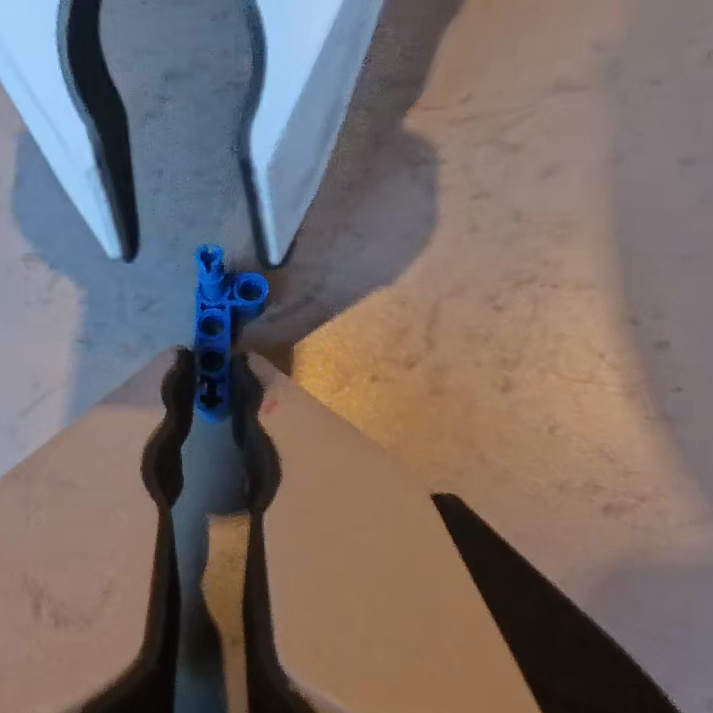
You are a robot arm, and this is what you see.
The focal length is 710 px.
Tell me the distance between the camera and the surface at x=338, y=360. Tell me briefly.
6.1 in, roughly.
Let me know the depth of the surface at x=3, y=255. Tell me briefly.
The camera is 6.1 in from the surface at x=3, y=255.
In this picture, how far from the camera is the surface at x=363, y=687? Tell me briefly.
2.7 in from the camera.
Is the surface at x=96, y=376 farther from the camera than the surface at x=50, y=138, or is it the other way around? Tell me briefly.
It would be the surface at x=96, y=376.
